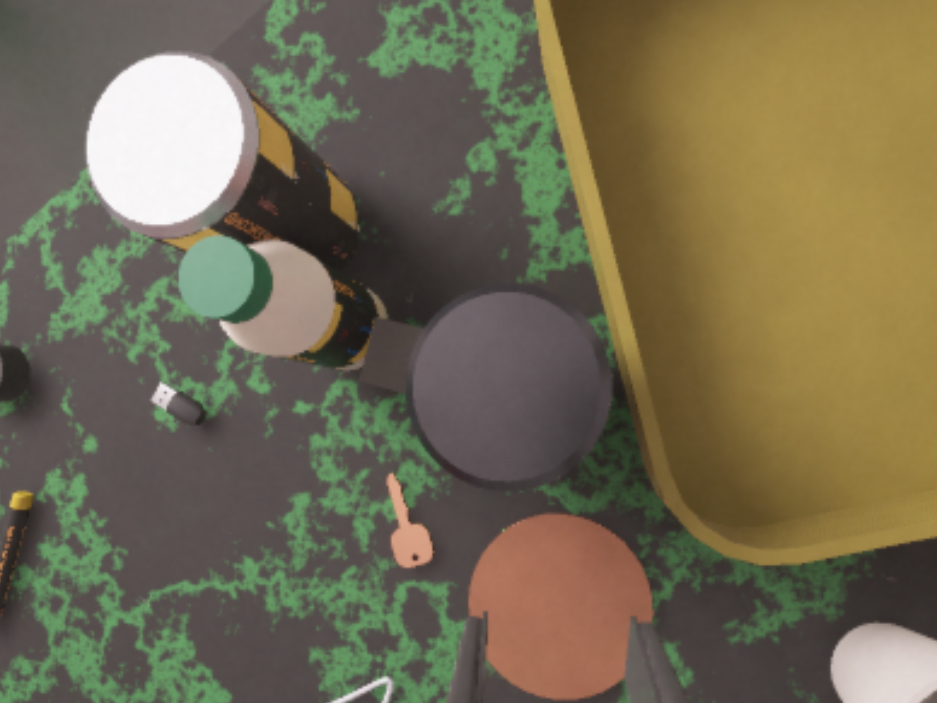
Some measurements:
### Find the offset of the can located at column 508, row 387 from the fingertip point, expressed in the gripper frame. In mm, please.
9 to the left / 13 up / 113 forward

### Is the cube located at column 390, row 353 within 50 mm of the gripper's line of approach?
no

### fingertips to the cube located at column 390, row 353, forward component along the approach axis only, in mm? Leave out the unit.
201

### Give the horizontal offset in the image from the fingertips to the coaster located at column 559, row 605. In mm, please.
17 to the right

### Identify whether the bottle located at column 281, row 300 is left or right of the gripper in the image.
left

